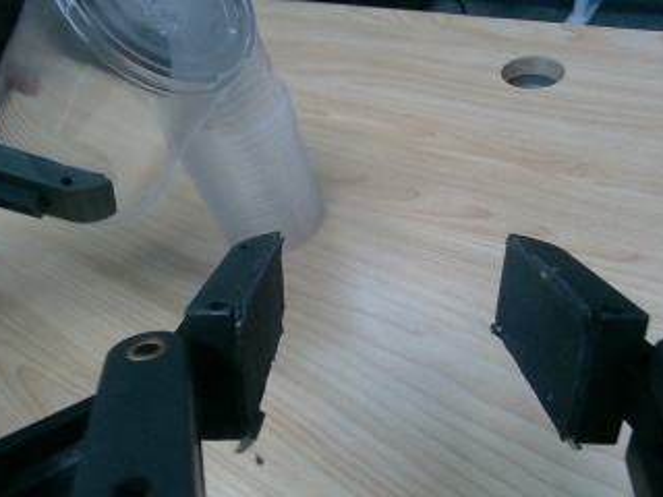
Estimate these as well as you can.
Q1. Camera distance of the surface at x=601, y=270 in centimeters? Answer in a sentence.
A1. The photo places the surface at x=601, y=270 at a depth of 24.0cm.

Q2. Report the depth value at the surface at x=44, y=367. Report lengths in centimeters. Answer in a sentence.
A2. The distance from the camera to the surface at x=44, y=367 is 27.5cm.

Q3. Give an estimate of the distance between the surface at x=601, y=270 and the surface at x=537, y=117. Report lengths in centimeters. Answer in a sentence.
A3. A string stretched from the surface at x=601, y=270 to the surface at x=537, y=117 would measure 14.3cm.

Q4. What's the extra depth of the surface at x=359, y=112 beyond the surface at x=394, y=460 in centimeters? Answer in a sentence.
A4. The difference in camera distance, the surface at x=359, y=112 minus the surface at x=394, y=460, is 17.7cm.

